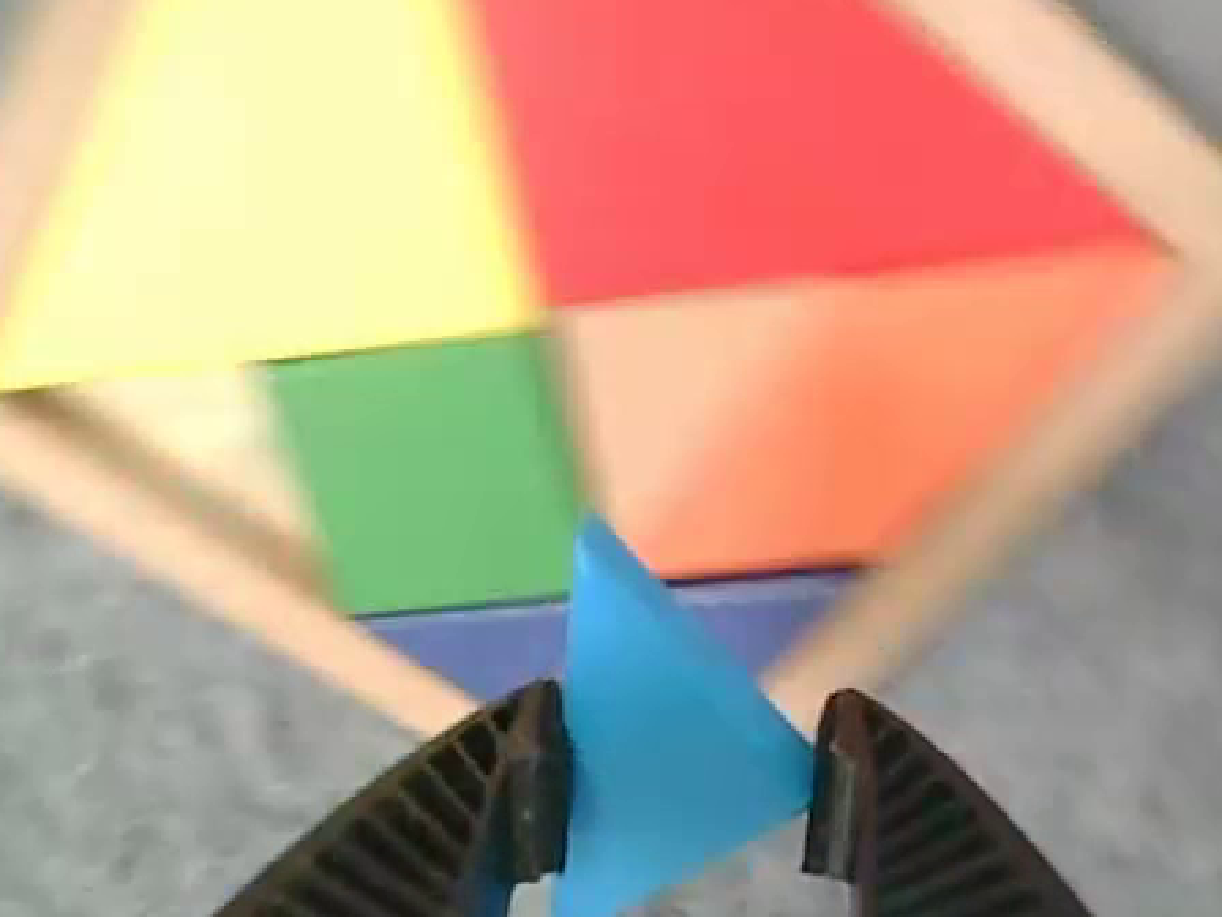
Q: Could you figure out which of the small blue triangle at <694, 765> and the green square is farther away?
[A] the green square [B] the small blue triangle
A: [A] the green square
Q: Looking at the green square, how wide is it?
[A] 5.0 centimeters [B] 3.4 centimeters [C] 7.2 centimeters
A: [B] 3.4 centimeters
